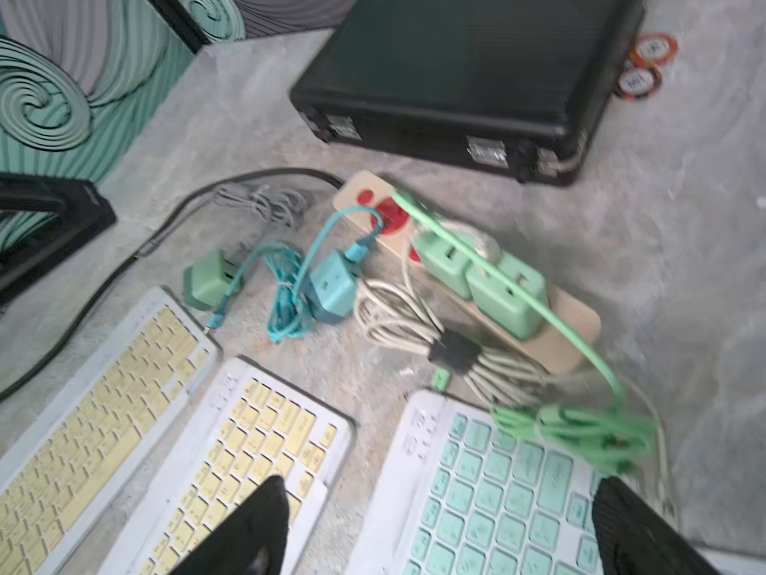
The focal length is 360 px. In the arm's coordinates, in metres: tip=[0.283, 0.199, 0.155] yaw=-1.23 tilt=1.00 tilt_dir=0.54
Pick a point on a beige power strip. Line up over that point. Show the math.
Beige power strip: at (550, 349)
Spot straight below the gripper: (508, 506)
Error right in the picture ≈ 0.036 m
Error up in the picture ≈ 0.077 m
Picture right, in the arm's axes = (cos(yaw), sin(yaw)) = (cos(-1.23), sin(-1.23)) = (0.334, -0.942)
Picture up, in the arm's axes = (-sin(yaw), cos(yaw)) = (0.942, 0.334)
Move = error right · picture right + error up · picture up = 0.036 · (0.334, -0.942) + 0.077 · (0.942, 0.334) = (0.085, -0.008) m
Goal = tip + move = (0.283, 0.199) + (0.085, -0.008) = (0.368, 0.191) m
Length of the move = √(0.085² + (-0.008)²) = 0.085 m
Lined up to begin with (within 0.02 m)? 0.085 ≥ 0.02, so no
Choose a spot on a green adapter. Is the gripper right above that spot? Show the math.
Green adapter: at (500, 304)
Spot straight below the gripper: (508, 506)
Error right in the picture ≈ 0.013 m, ignoring height (the point only appears left of the landing spot because of the viewpoint)
Error up in the picture ≈ 0.087 m
Picture right, in the arm's axes = (cos(yaw), sin(yaw)) = (cos(-1.23), sin(-1.23)) = (0.334, -0.942)
Picture up, in the arm's axes = (-sin(yaw), cos(yaw)) = (0.942, 0.334)
Move = error right · picture right + error up · picture up = 0.013 · (0.334, -0.942) + 0.087 · (0.942, 0.334) = (0.086, 0.017) m
Goal = tip + move = (0.283, 0.199) + (0.086, 0.017) = (0.369, 0.216) m
Length of the move = √(0.086² + 0.017²) = 0.088 m
Lined up (within 0.02 m)? 0.088 ≥ 0.02, so no
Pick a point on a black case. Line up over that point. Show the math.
Black case: at (467, 68)
Spot straight below the gripper: (508, 506)
Error right in the picture ≈ 0.000 m
Error up in the picture ≈ 0.299 m
Picture right, in the arm's axes = (cos(yaw), sin(yaw)) = (cos(-1.23), sin(-1.23)) = (0.334, -0.942)
Picture up, in the arm's axes = (-sin(yaw), cos(yaw)) = (0.942, 0.334)
Move = error right · picture right + error up · picture up = 0.000 · (0.334, -0.942) + 0.299 · (0.942, 0.334) = (0.282, 0.100) m
Goal = tip + move = (0.283, 0.199) + (0.282, 0.100) = (0.565, 0.299) m
Length of the move = √(0.282² + 0.100²) = 0.299 m
Lined up to begin with (within 0.02 m)? 0.299 ≥ 0.02, so no
